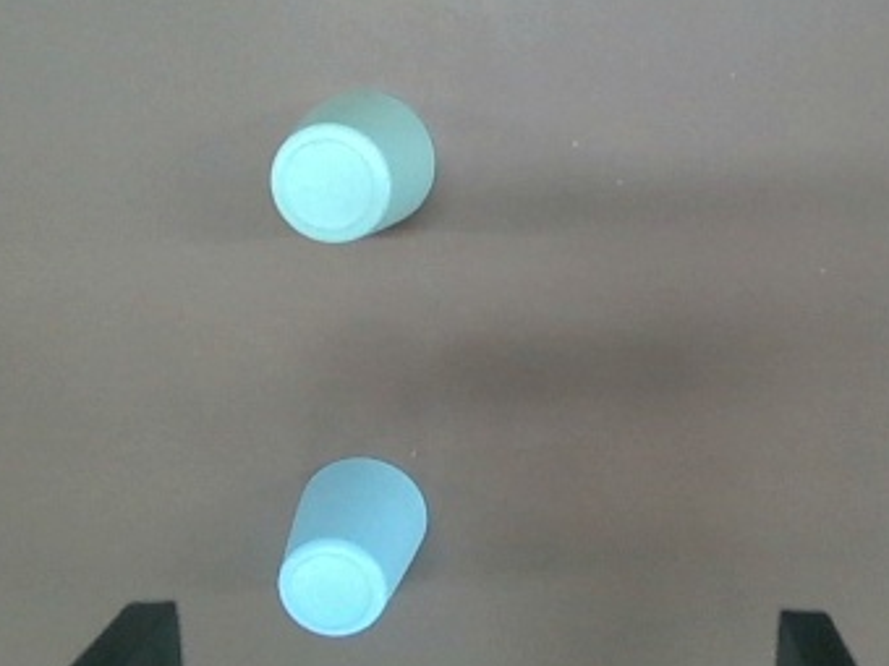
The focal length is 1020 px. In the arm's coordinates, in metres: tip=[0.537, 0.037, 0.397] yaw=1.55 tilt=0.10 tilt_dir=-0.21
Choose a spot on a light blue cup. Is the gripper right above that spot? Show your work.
Light blue cup: pixel (359, 521)
Going straight down, the gripper lands at: (542, 217)
Error right in the image ≈ -0.097 m
Error up in the image ≈ -0.151 m
Image right, in the arm's axes = (cos(yaw), sin(yaw)) = (cos(1.55), sin(1.55)) = (0.021, 1.000)
Image up, in the arm's axes = (-sin(yaw), cos(yaw)) = (-1.000, 0.021)
Move = error right · image right + error up · image up = -0.097 · (0.021, 1.000) + (-0.151) · (-1.000, 0.021) = (0.149, -0.100) m
Target = tip + move = (0.537, 0.037) + (0.149, -0.100) = (0.686, -0.063) m
Length of the move = √(0.149² + (-0.100)²) = 0.179 m
Lined up (within 0.02 m)? 0.179 ≥ 0.02, so no
